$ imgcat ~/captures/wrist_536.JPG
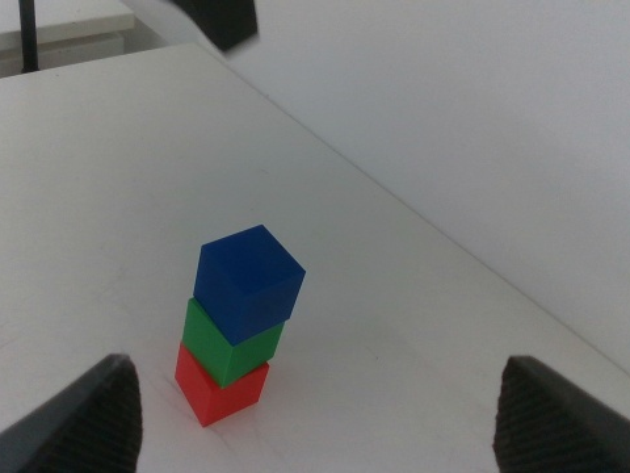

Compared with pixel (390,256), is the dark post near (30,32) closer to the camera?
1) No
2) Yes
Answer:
1) No
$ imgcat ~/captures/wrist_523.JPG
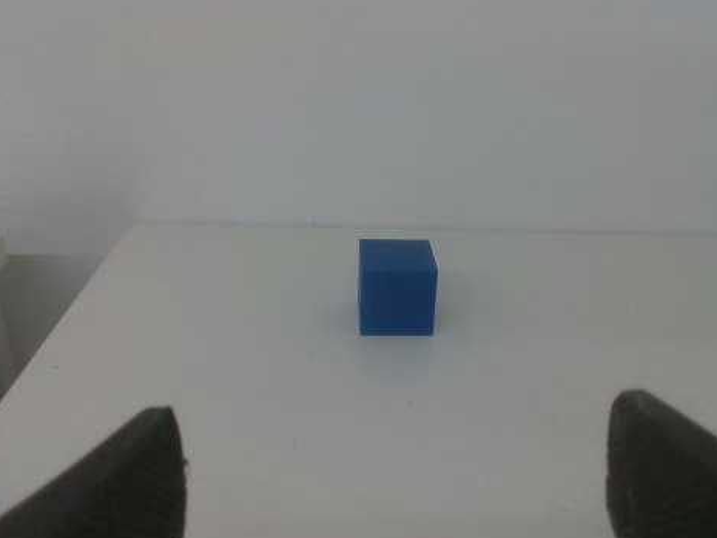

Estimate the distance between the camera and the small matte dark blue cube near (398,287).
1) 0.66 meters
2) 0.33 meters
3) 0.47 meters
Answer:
3) 0.47 meters
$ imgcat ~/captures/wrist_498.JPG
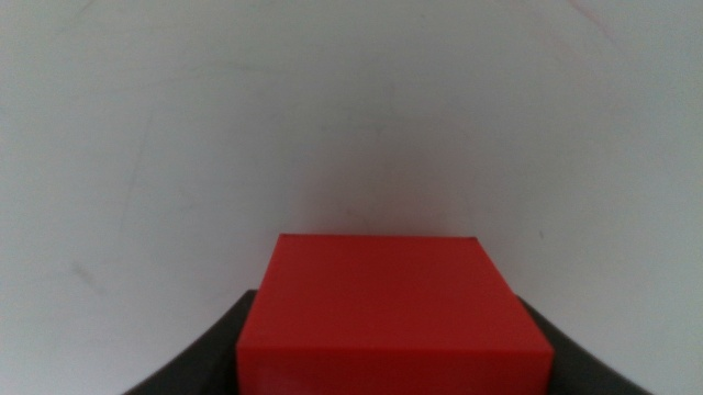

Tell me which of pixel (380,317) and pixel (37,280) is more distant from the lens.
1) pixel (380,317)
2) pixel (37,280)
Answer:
2) pixel (37,280)
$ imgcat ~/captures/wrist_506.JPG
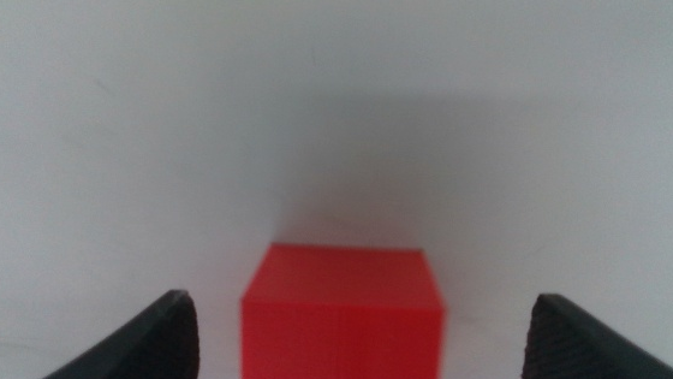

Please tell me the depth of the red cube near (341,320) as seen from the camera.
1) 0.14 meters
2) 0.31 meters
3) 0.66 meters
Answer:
1) 0.14 meters
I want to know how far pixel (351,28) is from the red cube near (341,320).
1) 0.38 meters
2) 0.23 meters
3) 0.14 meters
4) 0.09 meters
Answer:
4) 0.09 meters
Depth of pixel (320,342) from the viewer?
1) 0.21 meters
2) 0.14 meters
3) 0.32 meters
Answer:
2) 0.14 meters
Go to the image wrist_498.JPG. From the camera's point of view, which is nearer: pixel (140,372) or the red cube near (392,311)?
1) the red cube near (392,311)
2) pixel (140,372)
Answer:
1) the red cube near (392,311)
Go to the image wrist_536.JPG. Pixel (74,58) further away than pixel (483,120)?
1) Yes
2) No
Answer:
1) Yes
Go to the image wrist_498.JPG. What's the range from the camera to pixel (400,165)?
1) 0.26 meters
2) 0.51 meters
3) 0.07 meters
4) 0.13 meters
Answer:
4) 0.13 meters
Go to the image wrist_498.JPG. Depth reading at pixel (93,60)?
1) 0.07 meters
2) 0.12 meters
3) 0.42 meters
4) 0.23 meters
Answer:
2) 0.12 meters
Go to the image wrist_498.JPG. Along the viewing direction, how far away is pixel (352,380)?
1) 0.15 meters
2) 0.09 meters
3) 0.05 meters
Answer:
2) 0.09 meters
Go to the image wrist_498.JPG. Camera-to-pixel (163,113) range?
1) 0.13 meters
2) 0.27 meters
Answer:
1) 0.13 meters
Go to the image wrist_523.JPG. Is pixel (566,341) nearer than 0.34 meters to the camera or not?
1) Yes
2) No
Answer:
2) No
